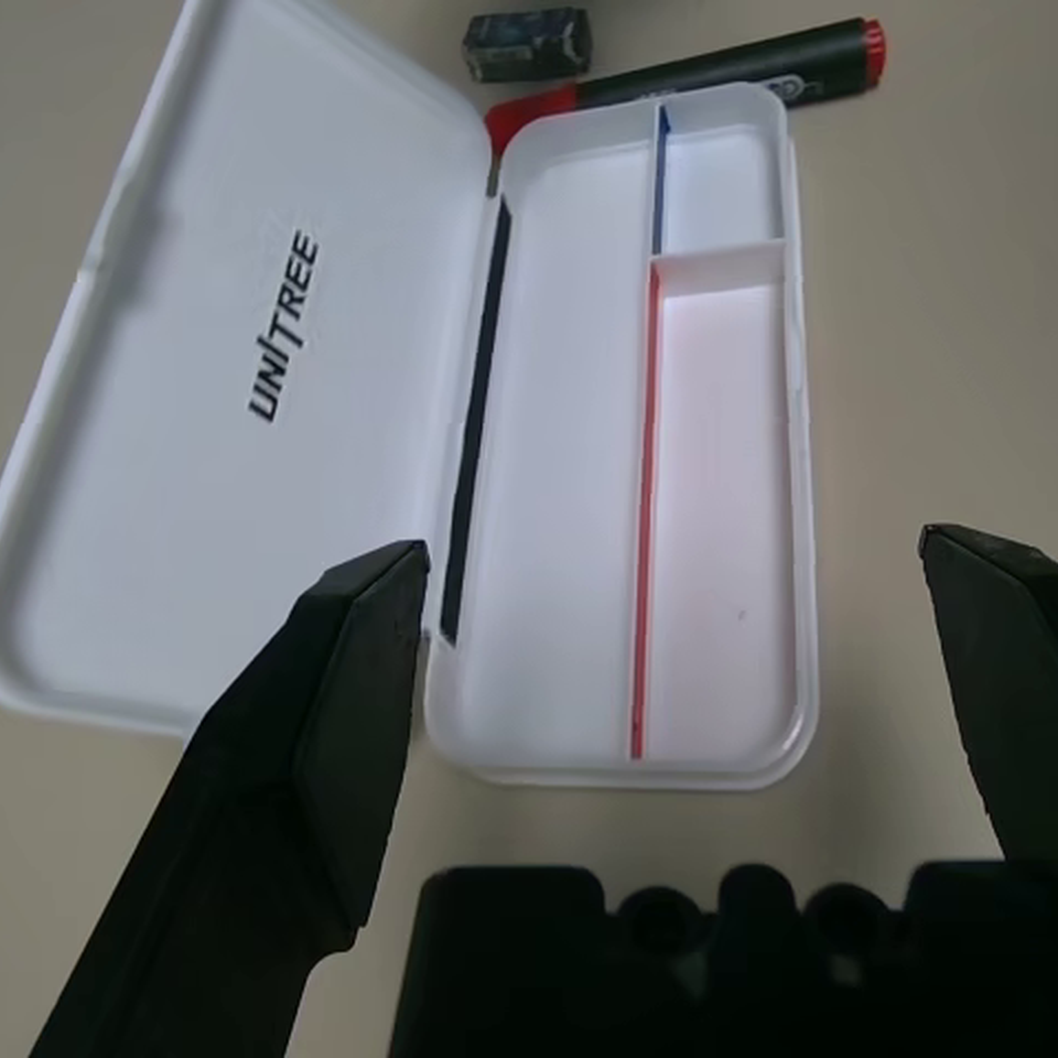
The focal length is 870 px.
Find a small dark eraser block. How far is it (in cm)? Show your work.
Location: (530, 34)
Edges: (463, 52), (590, 40)
Apparent size = sqrt((590 - 463)^2 + (52 - 40)^2) = 128 px
Actual size ≈ 4.4 cm
Distance from the camera = focal length * actual size / apparent size = 870 * 4.4 / 128 = 29.9 cm
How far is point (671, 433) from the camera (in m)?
0.227
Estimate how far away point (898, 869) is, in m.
0.176
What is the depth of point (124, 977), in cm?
6.0
